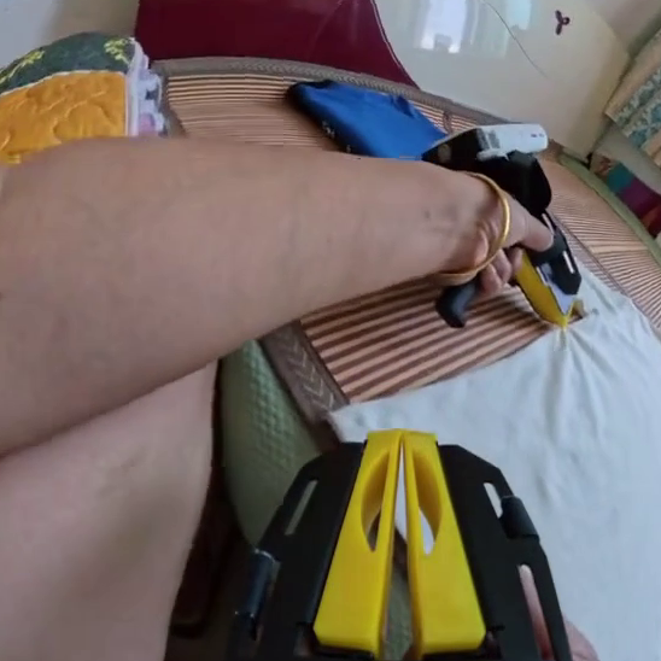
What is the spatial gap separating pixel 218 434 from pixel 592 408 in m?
0.41

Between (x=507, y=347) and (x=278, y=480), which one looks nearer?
(x=278, y=480)

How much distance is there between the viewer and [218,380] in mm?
304

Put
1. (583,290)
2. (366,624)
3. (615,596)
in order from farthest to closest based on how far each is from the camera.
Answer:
(583,290) → (615,596) → (366,624)

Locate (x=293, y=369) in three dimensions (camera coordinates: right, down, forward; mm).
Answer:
(-30, 31, 281)

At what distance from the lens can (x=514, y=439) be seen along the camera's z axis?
0.883ft

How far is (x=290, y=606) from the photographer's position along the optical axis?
0.05 m

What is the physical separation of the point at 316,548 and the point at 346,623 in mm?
20

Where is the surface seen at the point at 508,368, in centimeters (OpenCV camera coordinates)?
(18.3, 3.2, 32.1)

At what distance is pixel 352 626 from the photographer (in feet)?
0.15

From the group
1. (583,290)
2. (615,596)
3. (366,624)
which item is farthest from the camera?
(583,290)

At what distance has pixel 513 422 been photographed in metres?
0.28

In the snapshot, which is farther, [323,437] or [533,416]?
[533,416]

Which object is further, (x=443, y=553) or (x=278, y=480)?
(x=278, y=480)

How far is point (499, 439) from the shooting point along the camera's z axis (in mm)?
267

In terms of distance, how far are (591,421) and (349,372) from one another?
288 millimetres

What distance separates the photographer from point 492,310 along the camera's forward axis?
0.38 metres

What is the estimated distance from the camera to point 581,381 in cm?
33.6

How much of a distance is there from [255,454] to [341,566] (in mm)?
214

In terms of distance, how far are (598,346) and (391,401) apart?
35.4 cm

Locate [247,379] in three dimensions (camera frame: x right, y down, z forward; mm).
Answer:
(-69, 37, 280)

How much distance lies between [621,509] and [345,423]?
326 mm

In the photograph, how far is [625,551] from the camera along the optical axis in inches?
8.27
